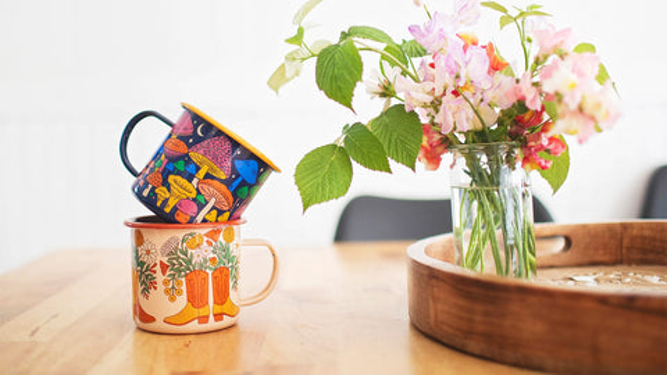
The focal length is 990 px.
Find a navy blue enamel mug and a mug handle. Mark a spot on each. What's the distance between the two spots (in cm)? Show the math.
Navy blue enamel mug: pixel (198, 170), depth ≈ 82.4 cm
Mug handle: pixel (129, 131), depth ≈ 87.8 cm
Offset across the image ≈ 7.6 cm
Depth offset = 87.8 − 82.4 = 5.4 cm
Distance = √(offset across the image² + depth offset²) = √(7.6² + 5.4²) = 9.3 cm
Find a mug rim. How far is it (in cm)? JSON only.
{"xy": [177, 225], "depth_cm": 83.3}
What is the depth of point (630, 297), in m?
0.677
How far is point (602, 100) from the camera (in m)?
0.707
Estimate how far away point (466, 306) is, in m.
0.755
